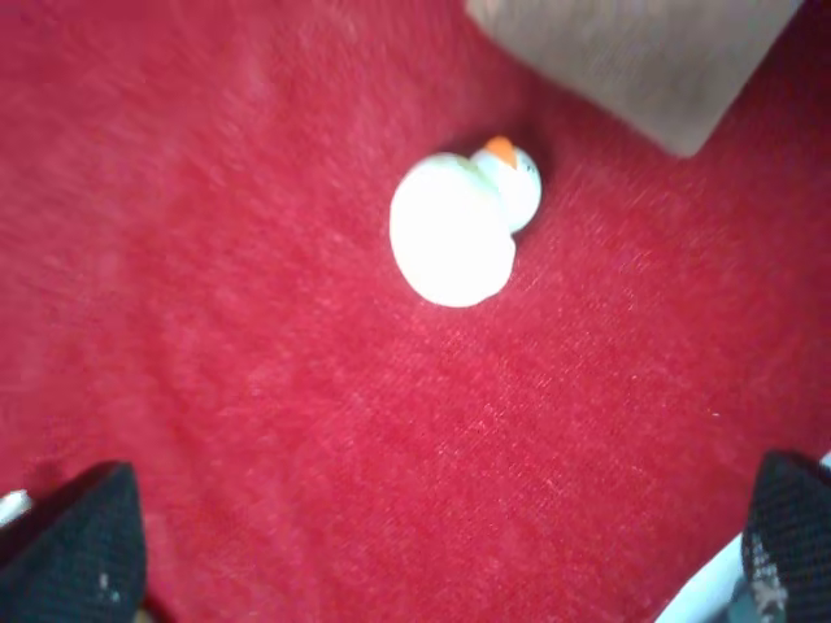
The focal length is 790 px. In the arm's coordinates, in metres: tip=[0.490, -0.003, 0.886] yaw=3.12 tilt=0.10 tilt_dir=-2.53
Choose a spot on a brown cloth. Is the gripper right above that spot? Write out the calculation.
Brown cloth: pixel (665, 64)
Going straight down, the gripper lands at: (396, 267)
Error right in the picture ≈ 0.081 m
Error up in the picture ≈ 0.060 m
Picture right, in the arm's axes = (cos(yaw), sin(yaw)) = (cos(3.12), sin(3.12)) = (-1.000, 0.022)
Picture up, in the arm's axes = (-sin(yaw), cos(yaw)) = (-0.022, -1.000)
Move = error right × picture right + error up × picture up = 0.081 × (-1.000, 0.022) + 0.060 × (-0.022, -1.000) = (-0.082, -0.058) m
Goal = tip + move = (0.490, -0.003) + (-0.082, -0.058) = (0.408, -0.061) m
Length of the move = √((-0.082)² + (-0.058)²) = 0.100 m
Lined up (within 0.02 m)? 0.100 ≥ 0.02, so no
